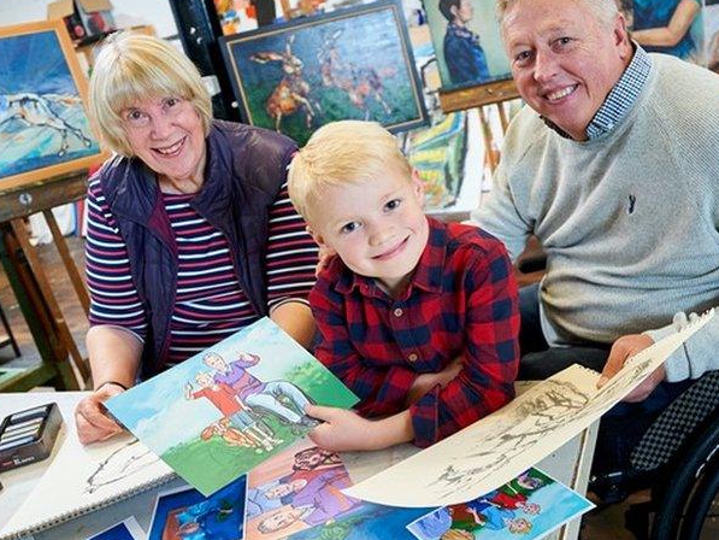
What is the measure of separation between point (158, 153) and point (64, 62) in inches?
52.8

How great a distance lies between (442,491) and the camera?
2.57ft

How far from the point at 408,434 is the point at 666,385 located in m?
0.49

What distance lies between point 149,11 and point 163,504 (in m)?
2.91

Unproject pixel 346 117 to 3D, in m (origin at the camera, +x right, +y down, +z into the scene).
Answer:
(-0.04, -0.48, 2.35)

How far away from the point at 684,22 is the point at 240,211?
165 cm

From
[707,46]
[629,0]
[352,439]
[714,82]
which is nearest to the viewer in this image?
[352,439]

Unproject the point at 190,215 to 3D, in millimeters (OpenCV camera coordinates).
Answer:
(-341, -110, 1526)

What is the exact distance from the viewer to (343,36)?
2.30m

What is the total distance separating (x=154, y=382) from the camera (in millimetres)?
1055

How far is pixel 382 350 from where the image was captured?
1.09 metres

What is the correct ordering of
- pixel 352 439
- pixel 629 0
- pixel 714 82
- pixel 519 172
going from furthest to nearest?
pixel 629 0 > pixel 519 172 > pixel 714 82 > pixel 352 439

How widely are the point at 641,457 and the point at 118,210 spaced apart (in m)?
1.09

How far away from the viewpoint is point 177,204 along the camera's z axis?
1.52m

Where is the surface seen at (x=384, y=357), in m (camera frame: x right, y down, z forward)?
(0.04, 0.13, 1.09)

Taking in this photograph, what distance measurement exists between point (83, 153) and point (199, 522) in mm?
2023

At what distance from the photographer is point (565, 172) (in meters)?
1.34

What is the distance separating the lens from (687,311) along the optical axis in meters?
1.23

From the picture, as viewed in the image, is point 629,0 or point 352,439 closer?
point 352,439

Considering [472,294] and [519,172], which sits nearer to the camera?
[472,294]

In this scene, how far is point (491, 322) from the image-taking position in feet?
3.29

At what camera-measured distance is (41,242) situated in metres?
6.76

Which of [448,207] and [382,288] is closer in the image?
[382,288]
